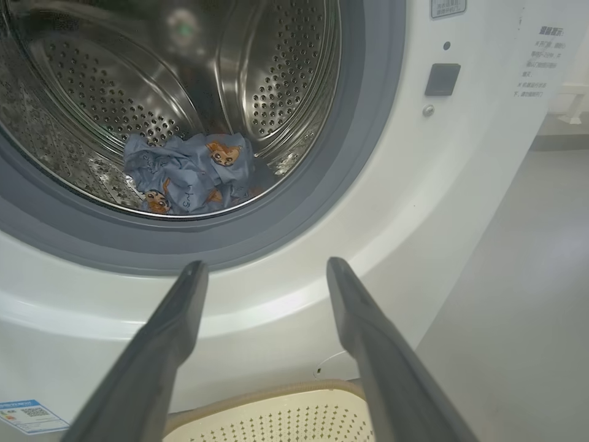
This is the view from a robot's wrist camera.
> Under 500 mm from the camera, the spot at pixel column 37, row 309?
Yep.
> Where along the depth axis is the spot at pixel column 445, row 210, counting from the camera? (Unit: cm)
~26.4 cm.
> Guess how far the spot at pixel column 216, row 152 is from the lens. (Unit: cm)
~37.7 cm.
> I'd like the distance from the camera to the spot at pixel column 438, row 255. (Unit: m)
~0.304 m.
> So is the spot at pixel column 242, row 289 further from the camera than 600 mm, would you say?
Nope.
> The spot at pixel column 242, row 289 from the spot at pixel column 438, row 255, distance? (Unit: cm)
~19.8 cm.
